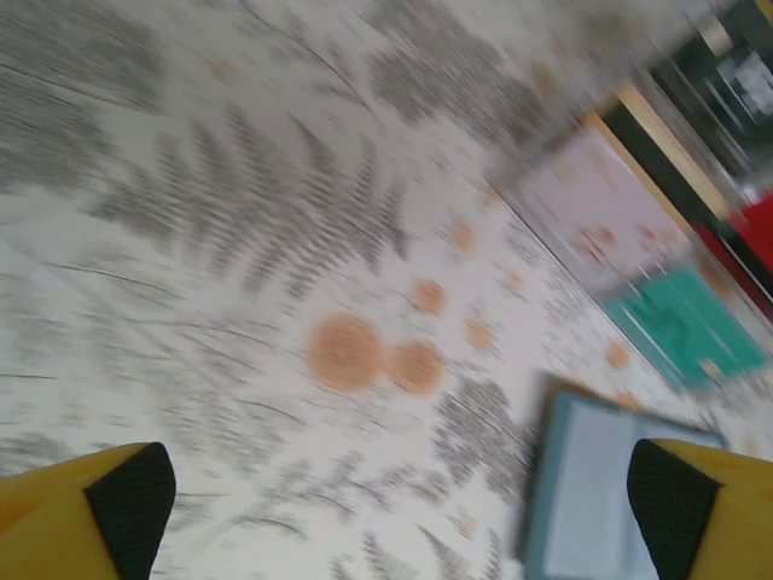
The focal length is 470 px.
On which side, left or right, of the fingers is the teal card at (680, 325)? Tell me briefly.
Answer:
Right.
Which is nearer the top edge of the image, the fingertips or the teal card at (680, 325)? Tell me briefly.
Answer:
The teal card at (680, 325) is closer to the top edge than the fingertips.
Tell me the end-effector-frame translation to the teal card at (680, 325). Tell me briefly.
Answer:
Go 17.5 cm right, 7.2 cm down and 17.9 cm forward.
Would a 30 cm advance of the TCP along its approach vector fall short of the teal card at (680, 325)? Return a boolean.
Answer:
false
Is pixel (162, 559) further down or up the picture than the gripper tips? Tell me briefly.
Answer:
Pixel (162, 559) is further down in the picture.
